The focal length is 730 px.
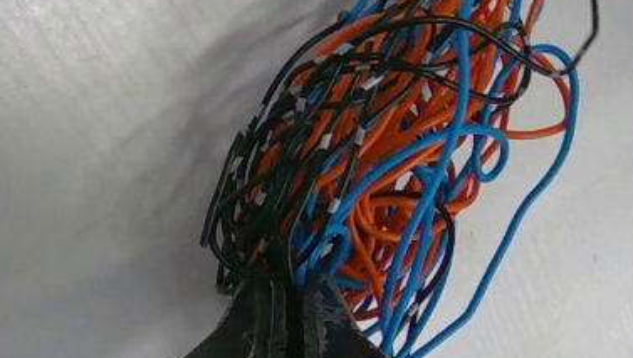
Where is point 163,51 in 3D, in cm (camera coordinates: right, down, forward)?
(-3.3, -2.7, 15.7)

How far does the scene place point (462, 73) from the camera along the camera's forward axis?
0.154 m

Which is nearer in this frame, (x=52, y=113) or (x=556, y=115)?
(x=52, y=113)

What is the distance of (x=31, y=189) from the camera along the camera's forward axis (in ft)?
0.484

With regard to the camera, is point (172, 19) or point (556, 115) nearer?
point (172, 19)

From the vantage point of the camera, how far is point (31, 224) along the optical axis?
0.487 feet

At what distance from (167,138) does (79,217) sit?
0.025m

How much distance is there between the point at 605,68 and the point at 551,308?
7.9 centimetres

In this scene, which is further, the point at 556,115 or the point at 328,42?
the point at 556,115

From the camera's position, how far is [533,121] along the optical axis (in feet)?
0.707

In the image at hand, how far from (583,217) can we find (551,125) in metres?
0.037

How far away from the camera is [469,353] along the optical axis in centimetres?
22.0

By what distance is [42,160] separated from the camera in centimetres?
14.8

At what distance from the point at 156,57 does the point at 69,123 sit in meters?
0.023

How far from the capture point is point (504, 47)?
0.529ft

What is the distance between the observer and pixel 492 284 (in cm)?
22.0

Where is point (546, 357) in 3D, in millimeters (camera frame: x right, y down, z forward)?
(76, 60, 239)

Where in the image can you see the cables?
(407,126)
